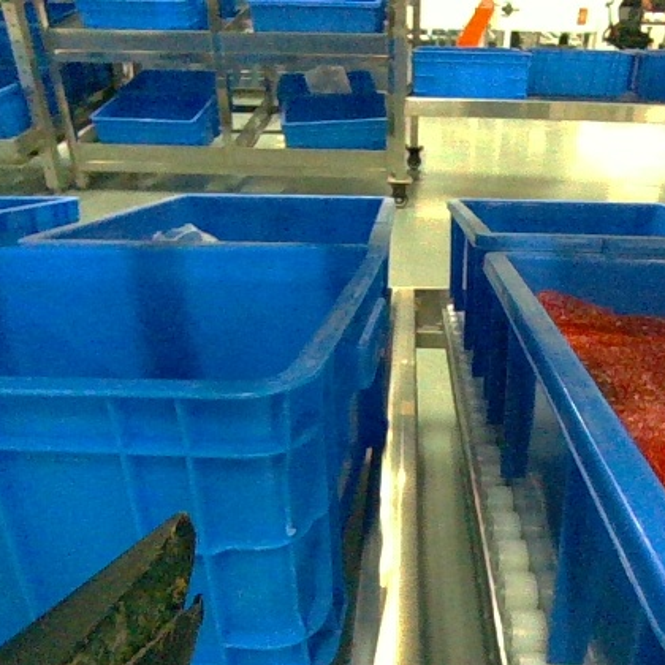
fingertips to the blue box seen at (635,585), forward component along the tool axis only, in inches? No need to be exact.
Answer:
approx. 2in
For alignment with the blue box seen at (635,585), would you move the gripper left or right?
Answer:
right
